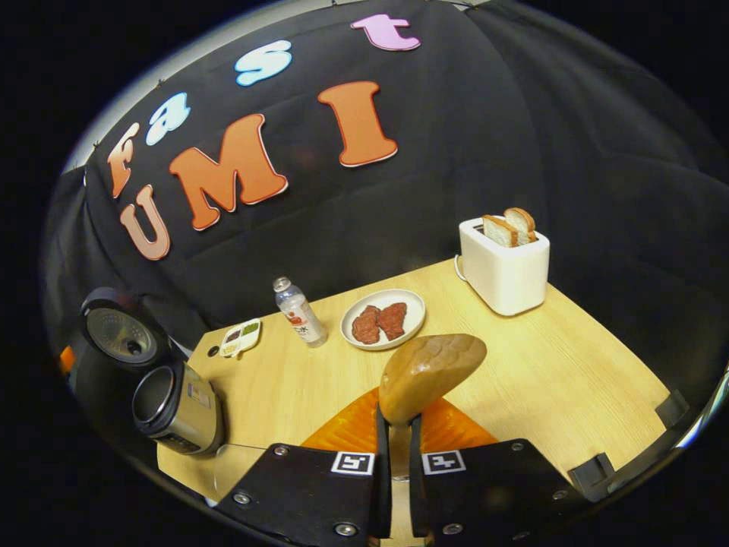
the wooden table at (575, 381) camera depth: 0.23 m
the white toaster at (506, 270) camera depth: 0.36 m
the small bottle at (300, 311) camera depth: 0.50 m
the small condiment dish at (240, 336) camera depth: 0.68 m
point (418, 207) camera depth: 0.66 m
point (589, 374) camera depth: 0.22 m
